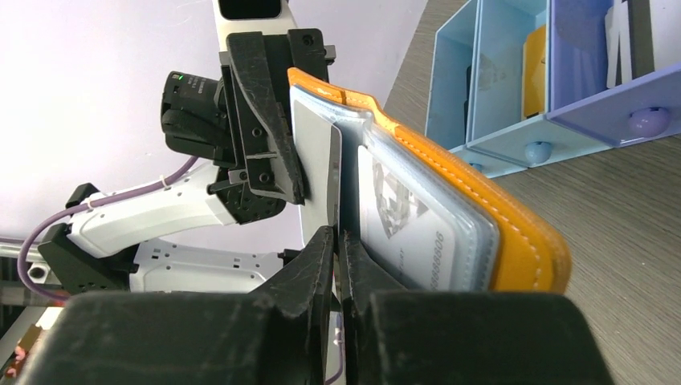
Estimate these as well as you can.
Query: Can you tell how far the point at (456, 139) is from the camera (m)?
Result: 0.379 m
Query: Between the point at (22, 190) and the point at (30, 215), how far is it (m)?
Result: 0.057 m
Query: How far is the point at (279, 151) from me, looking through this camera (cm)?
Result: 17.7 cm
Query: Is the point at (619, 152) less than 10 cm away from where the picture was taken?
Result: No
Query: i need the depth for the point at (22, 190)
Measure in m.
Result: 0.676 m
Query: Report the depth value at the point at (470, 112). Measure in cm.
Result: 30.7 cm
